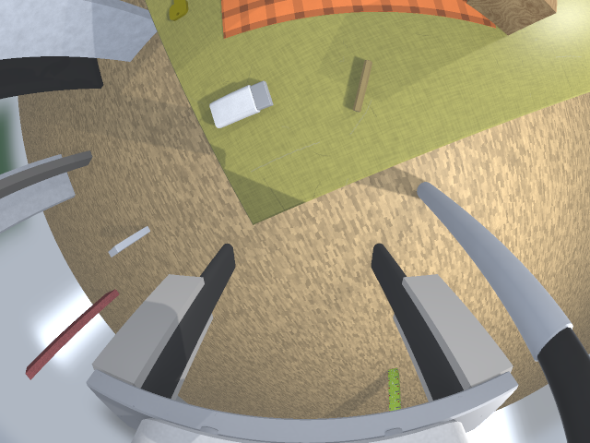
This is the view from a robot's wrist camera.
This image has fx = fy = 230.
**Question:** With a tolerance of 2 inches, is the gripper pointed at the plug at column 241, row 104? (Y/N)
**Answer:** N

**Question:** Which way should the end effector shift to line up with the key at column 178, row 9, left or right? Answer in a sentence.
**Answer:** To line up with the key at column 178, row 9, the gripper must shift left.

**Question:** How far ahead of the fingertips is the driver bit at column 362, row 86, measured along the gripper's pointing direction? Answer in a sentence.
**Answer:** Only counting the approach direction, the driver bit at column 362, row 86 is forward of the fingertip plane by 5.3 centimeters.

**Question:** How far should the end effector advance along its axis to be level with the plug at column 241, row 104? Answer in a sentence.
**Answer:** The forward offset of the plug at column 241, row 104 from the gripper's fingertips along the gripper's axis is 6.7 centimeters.

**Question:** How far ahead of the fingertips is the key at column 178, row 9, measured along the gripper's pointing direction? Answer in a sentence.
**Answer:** Along the tool axis, the key at column 178, row 9 sits beyond the tool tip by 7.8 centimeters.

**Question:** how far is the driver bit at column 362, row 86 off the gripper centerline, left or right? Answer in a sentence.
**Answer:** The left-right offset of the driver bit at column 362, row 86 with respect to the end effector is 4.2 centimeters right.

